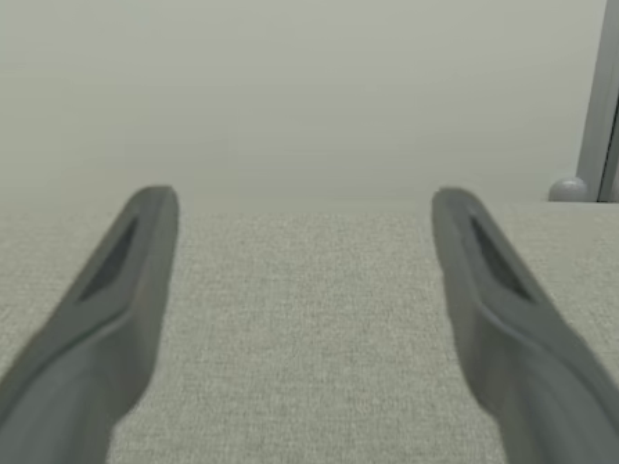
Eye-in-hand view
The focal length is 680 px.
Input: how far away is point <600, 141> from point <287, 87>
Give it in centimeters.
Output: 35.1 cm
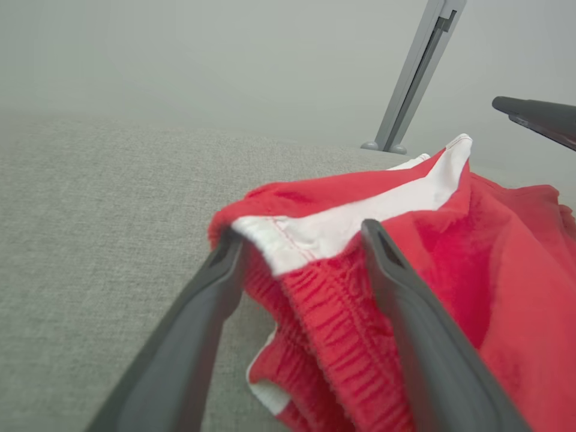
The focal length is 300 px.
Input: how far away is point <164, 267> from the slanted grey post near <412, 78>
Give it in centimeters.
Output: 57.5 cm
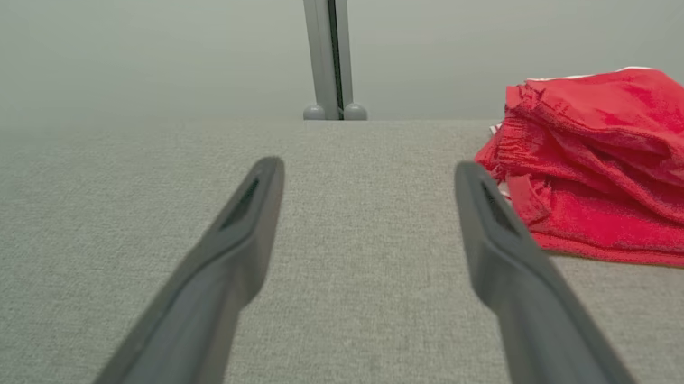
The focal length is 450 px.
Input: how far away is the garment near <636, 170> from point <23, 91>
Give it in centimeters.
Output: 97.1 cm
